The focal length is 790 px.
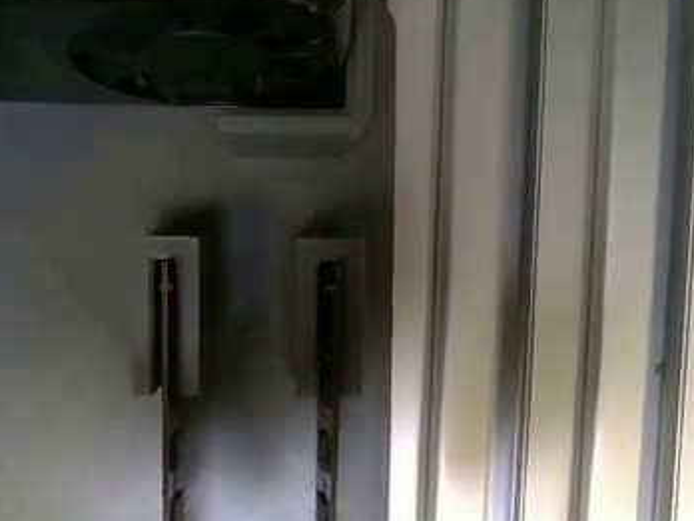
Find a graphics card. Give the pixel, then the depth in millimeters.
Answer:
(68, 6), 121 millimeters

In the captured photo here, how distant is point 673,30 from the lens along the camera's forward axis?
20.2 cm

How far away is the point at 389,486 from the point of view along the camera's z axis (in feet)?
0.647

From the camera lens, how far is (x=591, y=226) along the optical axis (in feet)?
0.660

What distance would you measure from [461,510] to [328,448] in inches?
1.70

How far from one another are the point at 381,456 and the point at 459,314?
0.040 metres

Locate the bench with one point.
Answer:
(603, 226)

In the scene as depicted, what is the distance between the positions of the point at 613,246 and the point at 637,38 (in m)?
0.051

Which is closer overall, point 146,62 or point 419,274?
point 146,62

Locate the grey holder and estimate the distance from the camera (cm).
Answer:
[180, 252], 18.1 cm

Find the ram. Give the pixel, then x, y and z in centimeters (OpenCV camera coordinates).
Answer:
[324, 406], at (-0.6, 3.5, 18.8)

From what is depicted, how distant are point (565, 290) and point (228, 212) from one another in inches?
3.38

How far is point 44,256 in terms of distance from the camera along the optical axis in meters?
0.187

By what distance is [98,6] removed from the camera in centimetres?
12.1

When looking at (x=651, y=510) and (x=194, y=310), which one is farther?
(x=651, y=510)

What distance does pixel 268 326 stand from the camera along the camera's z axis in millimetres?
192

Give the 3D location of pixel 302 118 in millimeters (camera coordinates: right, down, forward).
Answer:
(-10, -31, 176)

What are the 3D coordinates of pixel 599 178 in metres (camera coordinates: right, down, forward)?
(0.062, -0.020, 0.201)

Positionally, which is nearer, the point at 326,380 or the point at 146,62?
the point at 146,62

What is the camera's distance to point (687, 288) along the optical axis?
0.668 ft

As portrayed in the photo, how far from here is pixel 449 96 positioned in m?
0.198
